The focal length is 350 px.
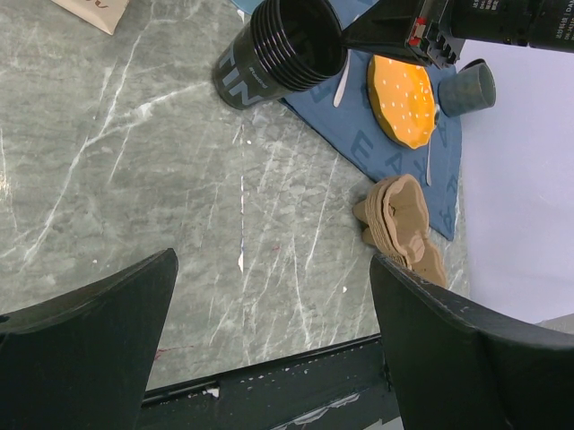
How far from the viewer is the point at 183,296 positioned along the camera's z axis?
0.35 m

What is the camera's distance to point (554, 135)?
70.6 cm

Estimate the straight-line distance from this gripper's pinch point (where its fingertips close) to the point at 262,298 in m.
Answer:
0.27

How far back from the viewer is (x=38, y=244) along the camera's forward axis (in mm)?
274

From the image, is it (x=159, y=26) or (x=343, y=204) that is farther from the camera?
(x=343, y=204)

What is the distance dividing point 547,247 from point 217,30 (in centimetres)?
73.8

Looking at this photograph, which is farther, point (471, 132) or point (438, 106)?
point (471, 132)

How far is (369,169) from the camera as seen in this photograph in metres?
0.56

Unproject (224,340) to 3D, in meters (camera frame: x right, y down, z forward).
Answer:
(-0.065, 0.132, 0.372)

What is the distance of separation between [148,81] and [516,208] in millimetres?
764

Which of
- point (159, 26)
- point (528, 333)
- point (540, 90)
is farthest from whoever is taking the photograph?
point (540, 90)

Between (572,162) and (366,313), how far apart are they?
53.3 cm

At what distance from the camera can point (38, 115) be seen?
0.28m

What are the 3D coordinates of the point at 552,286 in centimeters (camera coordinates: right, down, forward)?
(53.6, 13.9, 69.9)

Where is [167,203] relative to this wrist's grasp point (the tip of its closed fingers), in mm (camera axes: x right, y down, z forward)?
(-111, -31, 196)

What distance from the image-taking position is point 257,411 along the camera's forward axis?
0.39 meters

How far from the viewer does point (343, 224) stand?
1.681 ft

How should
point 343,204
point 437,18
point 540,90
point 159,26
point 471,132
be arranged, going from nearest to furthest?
point 437,18 < point 159,26 < point 343,204 < point 540,90 < point 471,132

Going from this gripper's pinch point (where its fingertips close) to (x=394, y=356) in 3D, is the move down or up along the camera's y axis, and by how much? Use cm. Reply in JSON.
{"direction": "down", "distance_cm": 2.8}

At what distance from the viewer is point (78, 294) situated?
95mm

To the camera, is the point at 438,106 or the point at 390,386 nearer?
the point at 390,386

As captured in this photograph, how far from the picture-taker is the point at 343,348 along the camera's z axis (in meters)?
0.49

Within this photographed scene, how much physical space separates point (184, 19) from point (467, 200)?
72.9 centimetres

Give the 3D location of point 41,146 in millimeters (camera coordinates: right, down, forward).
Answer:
(-197, -57, 281)

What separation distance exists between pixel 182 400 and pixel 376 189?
0.34 meters

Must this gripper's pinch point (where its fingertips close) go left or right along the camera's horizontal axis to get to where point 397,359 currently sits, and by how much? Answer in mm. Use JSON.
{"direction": "right", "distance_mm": 42}

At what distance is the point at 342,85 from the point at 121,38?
1.031ft
